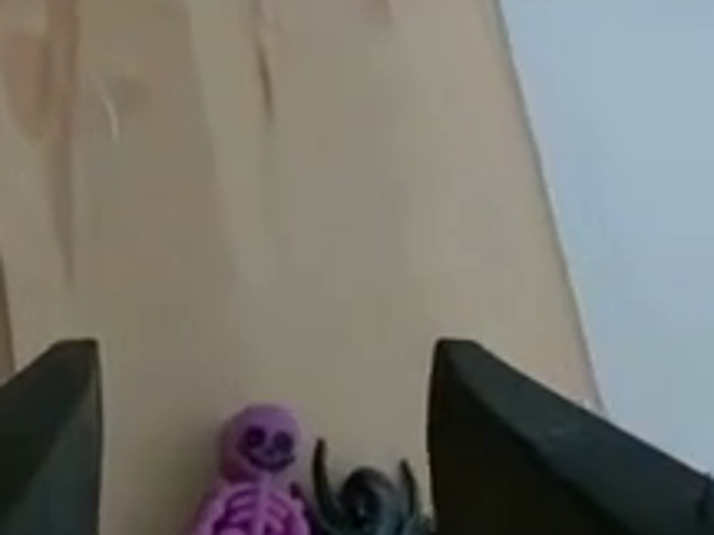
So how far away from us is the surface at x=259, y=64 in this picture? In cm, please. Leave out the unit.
20

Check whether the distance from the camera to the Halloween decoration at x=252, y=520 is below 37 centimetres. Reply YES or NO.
YES.

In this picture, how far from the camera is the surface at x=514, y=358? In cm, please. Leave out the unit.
20

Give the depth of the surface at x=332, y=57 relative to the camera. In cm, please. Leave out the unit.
21

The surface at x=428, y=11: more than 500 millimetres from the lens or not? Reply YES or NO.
NO.

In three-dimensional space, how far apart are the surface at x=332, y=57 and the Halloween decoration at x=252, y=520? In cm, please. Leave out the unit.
9

